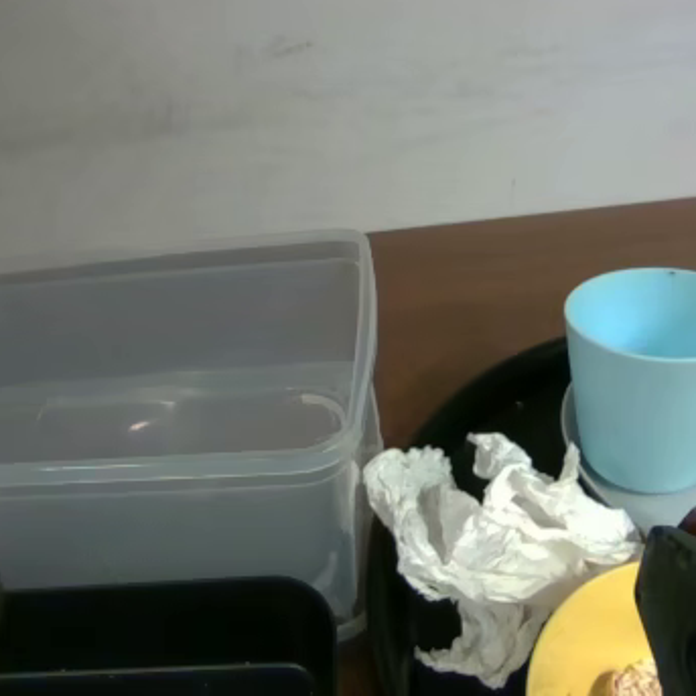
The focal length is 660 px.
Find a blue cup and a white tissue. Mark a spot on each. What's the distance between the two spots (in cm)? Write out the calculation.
Blue cup: pixel (662, 323), depth ≈ 30.3 cm
White tissue: pixel (500, 554), depth ≈ 24.0 cm
Offset across the image ≈ 12.6 cm
Depth offset = 30.3 - 24.0 = 6.3 cm
Distance = sqrt(offset across the image^2 + depth offset^2) = sqrt(12.6^2 + 6.3^2) = 14.1 cm
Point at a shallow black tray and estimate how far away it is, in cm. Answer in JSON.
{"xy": [234, 636], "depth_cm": 25.3}
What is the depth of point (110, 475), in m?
0.22
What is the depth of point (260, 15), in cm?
53.3
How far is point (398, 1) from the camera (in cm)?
52.6
